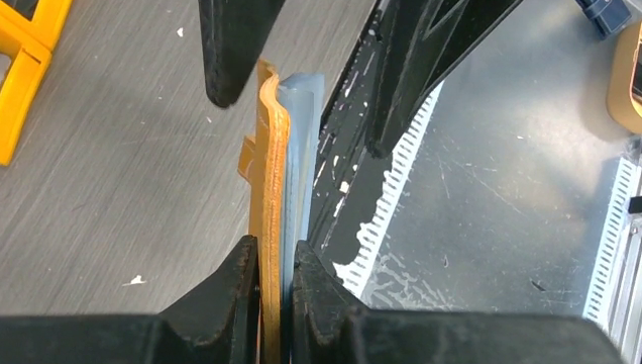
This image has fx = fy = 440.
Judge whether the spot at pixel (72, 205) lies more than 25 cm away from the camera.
yes
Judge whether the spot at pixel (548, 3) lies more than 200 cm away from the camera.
no
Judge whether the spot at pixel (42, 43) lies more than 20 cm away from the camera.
yes
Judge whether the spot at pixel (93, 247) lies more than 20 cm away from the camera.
yes
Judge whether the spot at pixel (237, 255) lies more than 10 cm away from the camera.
yes
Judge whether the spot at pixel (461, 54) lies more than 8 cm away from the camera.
yes
